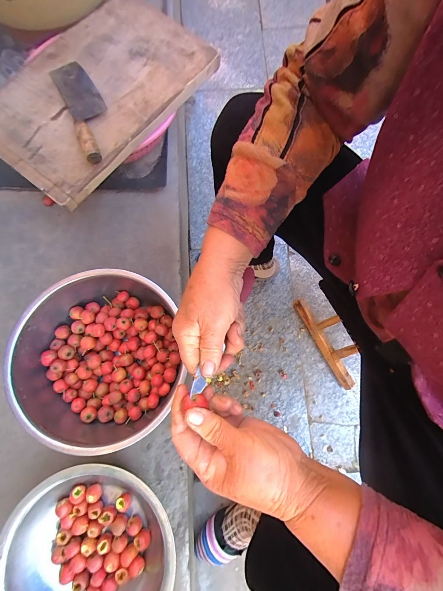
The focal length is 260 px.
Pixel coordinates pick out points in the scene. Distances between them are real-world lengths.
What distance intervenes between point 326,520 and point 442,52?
1.080ft

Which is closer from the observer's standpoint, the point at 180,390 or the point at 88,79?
the point at 180,390

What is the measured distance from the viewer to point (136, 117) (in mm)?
483

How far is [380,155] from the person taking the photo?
0.746 ft

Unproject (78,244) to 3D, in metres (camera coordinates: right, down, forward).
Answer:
(-0.320, -0.112, 0.576)

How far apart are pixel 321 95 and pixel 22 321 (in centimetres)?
51.4

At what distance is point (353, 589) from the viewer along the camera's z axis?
18.6 cm

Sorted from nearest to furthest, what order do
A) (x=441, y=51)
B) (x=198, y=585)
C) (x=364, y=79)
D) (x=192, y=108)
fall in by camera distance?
1. (x=441, y=51)
2. (x=364, y=79)
3. (x=198, y=585)
4. (x=192, y=108)

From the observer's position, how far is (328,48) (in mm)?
210

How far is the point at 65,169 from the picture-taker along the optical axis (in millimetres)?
458

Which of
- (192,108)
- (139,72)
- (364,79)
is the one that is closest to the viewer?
(364,79)

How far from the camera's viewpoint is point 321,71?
221mm

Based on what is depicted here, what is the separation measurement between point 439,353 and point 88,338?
52.6cm

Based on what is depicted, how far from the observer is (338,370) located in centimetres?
69.1

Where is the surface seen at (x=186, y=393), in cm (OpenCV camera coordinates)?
(-3.4, 9.7, 25.5)

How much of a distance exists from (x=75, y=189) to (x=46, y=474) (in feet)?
1.76

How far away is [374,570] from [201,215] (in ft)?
2.57

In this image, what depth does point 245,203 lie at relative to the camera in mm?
257

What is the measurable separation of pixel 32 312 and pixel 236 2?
138.4 centimetres

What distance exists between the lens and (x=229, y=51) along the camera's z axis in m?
0.94

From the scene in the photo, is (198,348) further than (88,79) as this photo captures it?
No

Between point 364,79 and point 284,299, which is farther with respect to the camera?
point 284,299

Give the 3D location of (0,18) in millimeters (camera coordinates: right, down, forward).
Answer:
(-494, -619, 569)
